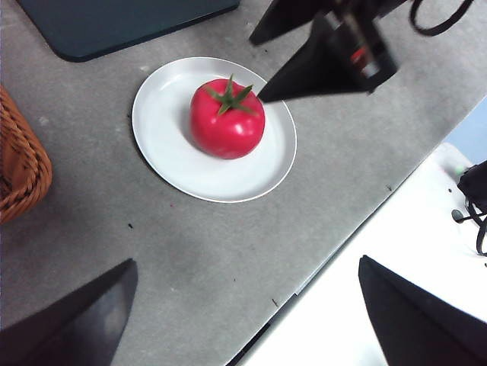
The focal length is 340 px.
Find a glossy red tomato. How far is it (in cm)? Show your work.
Pixel: (227, 120)
Opposite edges: (227, 78), (227, 158)
Size in pixels = 158 - 78 = 80 px
True size ≈ 8.2 cm
Depth = focal length · true size / size in pixels = 340 · 8.2 / 80 = 34.8 cm
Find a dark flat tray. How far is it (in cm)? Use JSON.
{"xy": [114, 23], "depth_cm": 40.4}
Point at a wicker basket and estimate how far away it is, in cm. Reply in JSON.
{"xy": [19, 164], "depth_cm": 27.1}
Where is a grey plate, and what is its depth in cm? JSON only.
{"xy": [175, 164], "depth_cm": 36.2}
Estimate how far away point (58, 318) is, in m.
0.083
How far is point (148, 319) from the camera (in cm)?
30.1
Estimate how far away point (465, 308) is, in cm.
41.3
